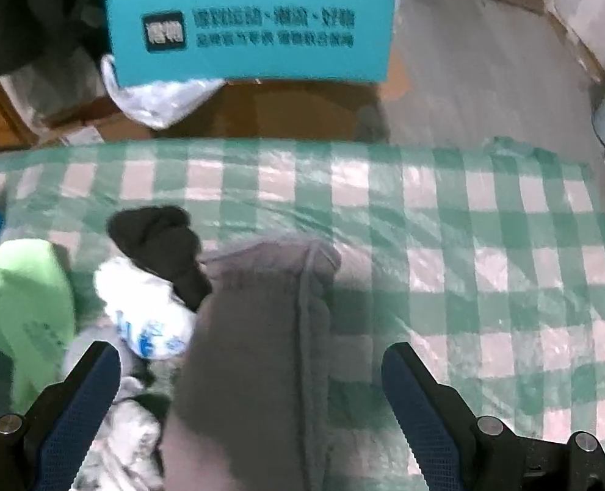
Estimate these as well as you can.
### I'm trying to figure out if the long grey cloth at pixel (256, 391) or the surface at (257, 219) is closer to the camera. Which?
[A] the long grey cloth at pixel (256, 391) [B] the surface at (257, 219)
[A] the long grey cloth at pixel (256, 391)

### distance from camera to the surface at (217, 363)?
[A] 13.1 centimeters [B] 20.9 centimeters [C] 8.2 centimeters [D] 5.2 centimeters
[B] 20.9 centimeters

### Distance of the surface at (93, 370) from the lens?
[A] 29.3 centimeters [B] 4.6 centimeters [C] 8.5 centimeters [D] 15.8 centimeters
[C] 8.5 centimeters

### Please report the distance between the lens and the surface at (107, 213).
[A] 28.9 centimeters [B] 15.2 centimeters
[A] 28.9 centimeters

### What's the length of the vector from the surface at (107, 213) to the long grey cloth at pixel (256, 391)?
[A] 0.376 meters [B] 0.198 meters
[B] 0.198 meters

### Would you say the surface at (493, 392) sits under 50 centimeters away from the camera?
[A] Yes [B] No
[A] Yes

